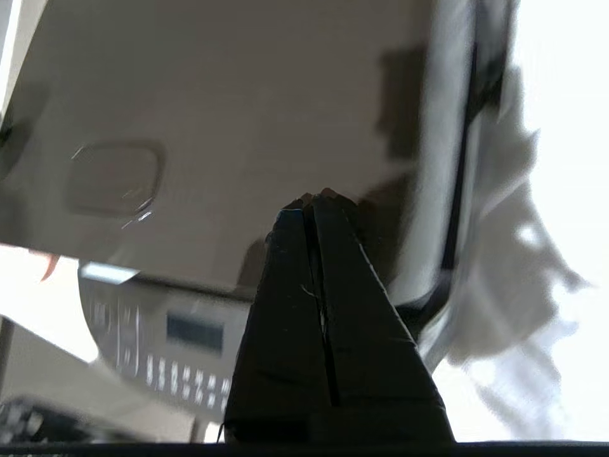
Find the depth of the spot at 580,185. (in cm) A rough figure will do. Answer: roughly 31 cm
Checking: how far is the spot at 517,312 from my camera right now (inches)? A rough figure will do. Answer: roughly 13 in
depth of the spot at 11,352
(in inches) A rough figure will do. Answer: roughly 27 in
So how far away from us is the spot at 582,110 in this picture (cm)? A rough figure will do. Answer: roughly 31 cm
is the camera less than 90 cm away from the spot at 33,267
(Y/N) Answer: Y
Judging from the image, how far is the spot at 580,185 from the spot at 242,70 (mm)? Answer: roughly 257 mm
